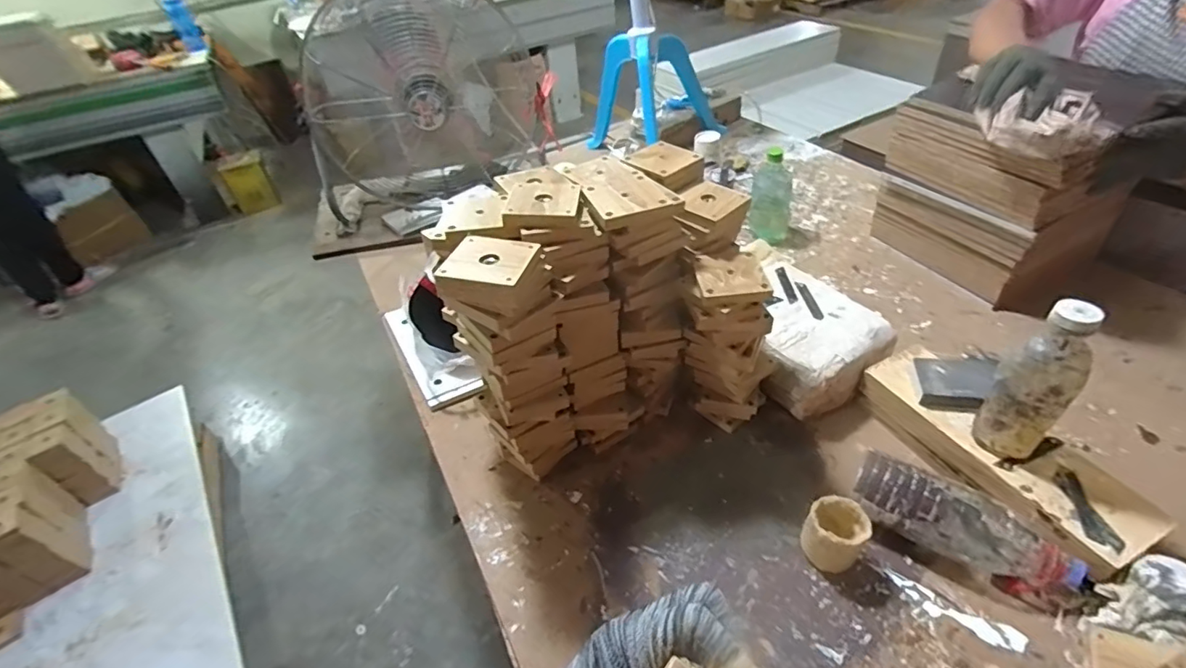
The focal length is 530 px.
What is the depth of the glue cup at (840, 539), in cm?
64.0
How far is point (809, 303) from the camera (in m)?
0.87
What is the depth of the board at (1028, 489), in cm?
69.9
